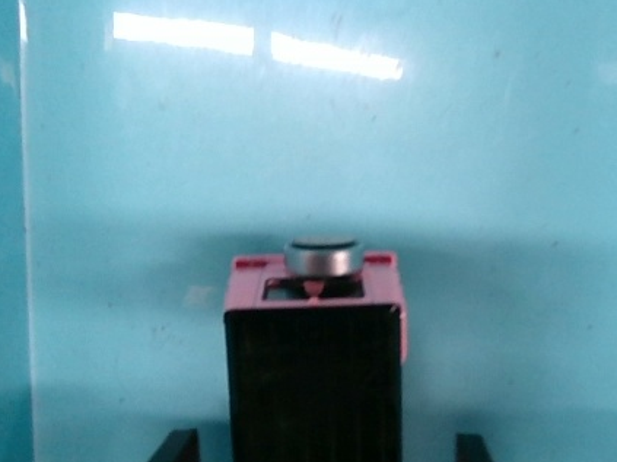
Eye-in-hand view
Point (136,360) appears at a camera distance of 19.0 cm.
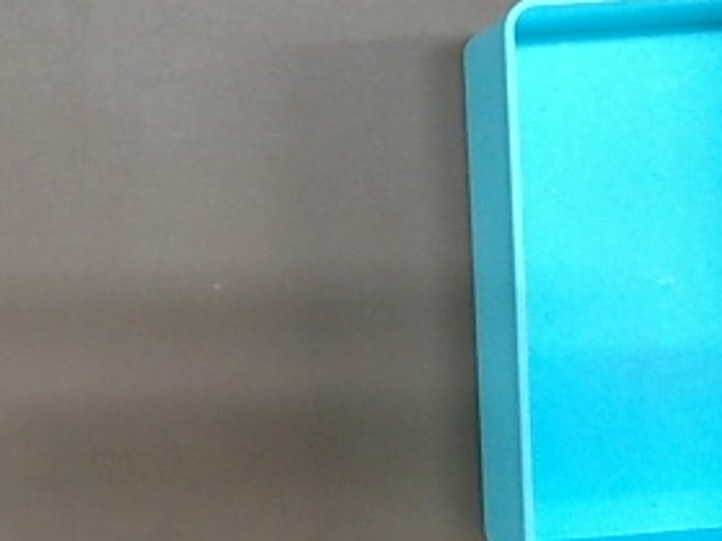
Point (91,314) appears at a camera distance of 56.1 cm.
